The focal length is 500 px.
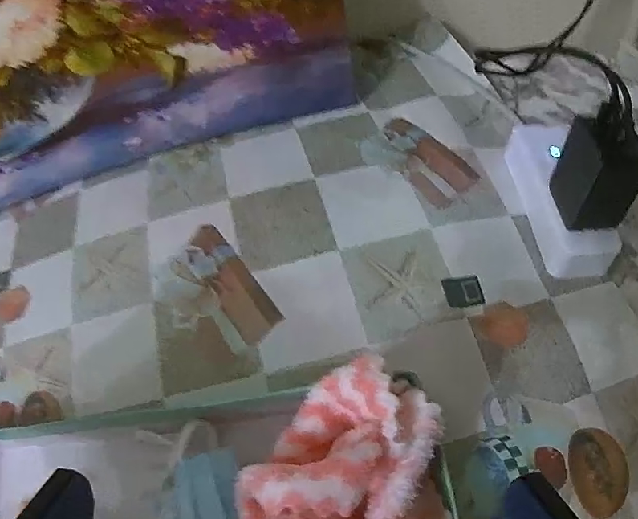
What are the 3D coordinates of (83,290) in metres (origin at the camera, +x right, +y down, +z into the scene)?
(-0.164, 0.018, 0.318)

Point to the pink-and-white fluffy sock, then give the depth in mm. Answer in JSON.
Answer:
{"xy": [356, 500], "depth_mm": 170}

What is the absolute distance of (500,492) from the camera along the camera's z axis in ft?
0.735

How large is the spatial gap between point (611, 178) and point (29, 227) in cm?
42.1

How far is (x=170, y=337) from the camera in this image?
0.956 feet

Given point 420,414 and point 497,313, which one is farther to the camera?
point 497,313

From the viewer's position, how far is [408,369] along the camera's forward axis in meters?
0.268

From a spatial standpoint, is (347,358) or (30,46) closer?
(347,358)

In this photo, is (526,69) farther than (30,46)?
Yes

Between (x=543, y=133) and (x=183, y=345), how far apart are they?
0.293 m

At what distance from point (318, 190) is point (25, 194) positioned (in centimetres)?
25.9

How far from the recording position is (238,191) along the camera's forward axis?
0.352 m

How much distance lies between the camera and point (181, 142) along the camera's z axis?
0.389m

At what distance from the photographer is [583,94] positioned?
405mm

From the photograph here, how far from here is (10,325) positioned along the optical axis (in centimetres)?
30.9

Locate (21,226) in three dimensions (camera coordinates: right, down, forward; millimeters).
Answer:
(-251, -36, 364)

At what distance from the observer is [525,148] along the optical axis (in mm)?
326

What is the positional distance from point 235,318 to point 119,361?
7.9 centimetres

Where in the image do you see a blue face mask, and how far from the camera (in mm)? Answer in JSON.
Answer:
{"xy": [204, 509], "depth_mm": 204}
